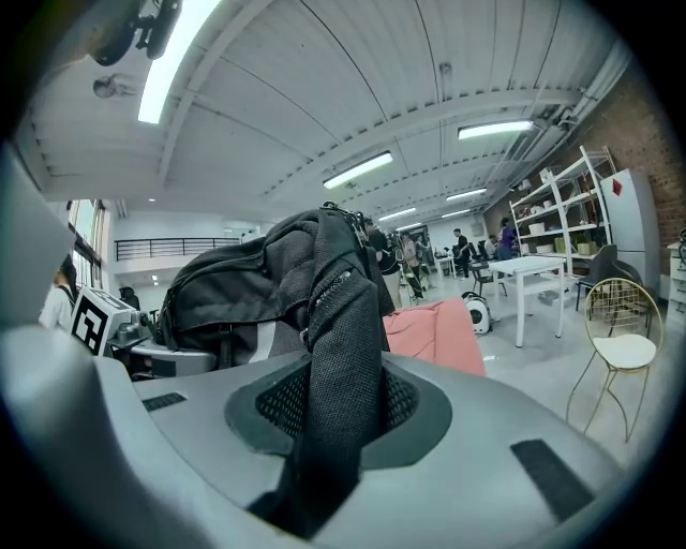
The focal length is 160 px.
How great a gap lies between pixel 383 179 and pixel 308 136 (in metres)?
2.151

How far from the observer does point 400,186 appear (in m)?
3.795

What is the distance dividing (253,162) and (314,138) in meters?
1.012

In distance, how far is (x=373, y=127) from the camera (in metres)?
1.806

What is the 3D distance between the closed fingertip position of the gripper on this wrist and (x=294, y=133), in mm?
2550

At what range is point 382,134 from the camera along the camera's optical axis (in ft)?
5.878

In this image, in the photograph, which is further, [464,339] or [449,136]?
[449,136]

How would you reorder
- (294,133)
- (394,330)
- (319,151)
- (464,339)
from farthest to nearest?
1. (319,151)
2. (294,133)
3. (394,330)
4. (464,339)

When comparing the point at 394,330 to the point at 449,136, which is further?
the point at 449,136

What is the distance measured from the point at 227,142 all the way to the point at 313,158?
4.328 ft

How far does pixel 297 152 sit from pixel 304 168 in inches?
15.55

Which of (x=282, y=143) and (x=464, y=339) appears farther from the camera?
(x=282, y=143)

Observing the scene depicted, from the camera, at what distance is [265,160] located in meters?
2.072

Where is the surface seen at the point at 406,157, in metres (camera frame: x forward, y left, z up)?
(2.603, -1.235, 2.210)

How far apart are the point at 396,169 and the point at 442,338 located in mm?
3570

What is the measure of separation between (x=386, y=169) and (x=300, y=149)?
185.5cm

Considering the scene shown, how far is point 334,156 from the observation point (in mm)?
2195

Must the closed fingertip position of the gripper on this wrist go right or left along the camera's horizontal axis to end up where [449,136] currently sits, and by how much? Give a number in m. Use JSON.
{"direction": "right", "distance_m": 1.845}

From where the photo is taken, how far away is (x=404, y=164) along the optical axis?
285.9 centimetres

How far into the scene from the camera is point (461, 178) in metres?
3.518

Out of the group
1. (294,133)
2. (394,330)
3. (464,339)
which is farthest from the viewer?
(294,133)

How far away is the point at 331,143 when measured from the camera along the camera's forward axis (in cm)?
204.5

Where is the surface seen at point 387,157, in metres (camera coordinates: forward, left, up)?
(2.040, -0.662, 1.691)

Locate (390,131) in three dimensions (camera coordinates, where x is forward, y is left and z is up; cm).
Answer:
(172.7, -65.1, 189.9)

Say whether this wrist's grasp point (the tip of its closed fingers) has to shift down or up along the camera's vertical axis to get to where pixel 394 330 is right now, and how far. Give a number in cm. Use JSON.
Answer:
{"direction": "down", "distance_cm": 21.0}

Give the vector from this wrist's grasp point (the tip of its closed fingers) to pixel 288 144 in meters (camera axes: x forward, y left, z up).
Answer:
(1.772, 0.748, 1.864)

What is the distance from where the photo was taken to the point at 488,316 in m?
1.498
